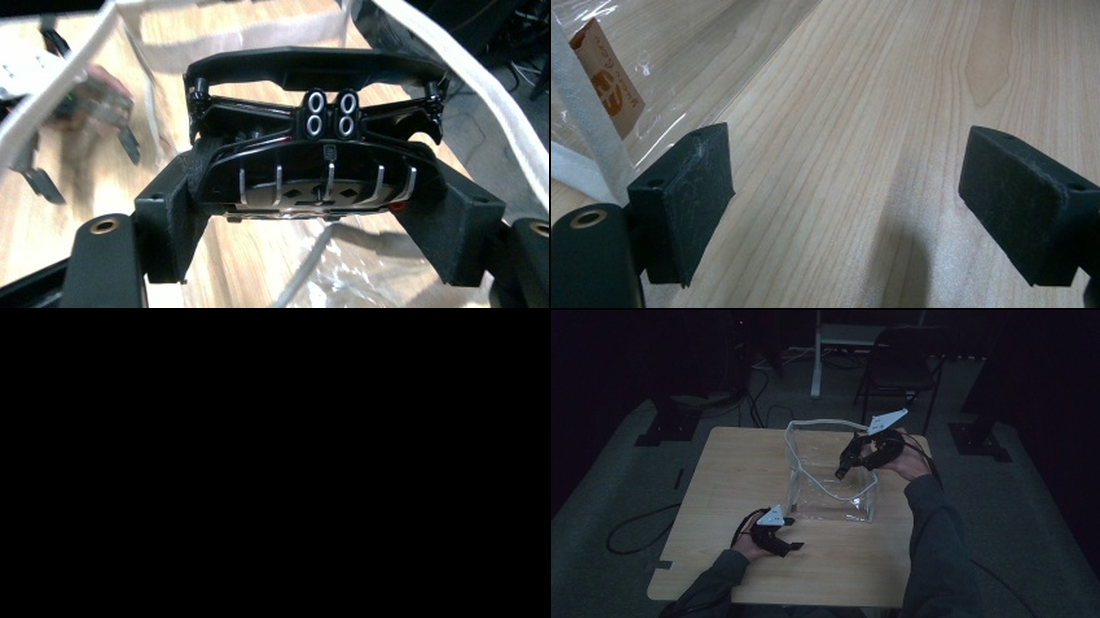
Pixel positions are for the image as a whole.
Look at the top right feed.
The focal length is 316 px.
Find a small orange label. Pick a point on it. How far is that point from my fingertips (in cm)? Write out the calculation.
Where the fingertips would meet: at (846, 152), depth: about 11.2 cm
Small orange label: at (607, 90), depth: about 8.5 cm
Ahead = object depth - fingertip depth = 8.5 - 11.2 = -2.7 cm
Right of the fingertips: about -6.8 cm
Down from the fingertips: about -1.8 cm
Distance = sqrt(ahead^2 + right^2 + down^2) = sqrt((-2.7)^2 + (-6.8)^2 + (-1.8)^2) = 7.5 cm
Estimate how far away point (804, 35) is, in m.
0.171
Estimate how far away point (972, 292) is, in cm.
10.2
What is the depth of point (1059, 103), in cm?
15.7
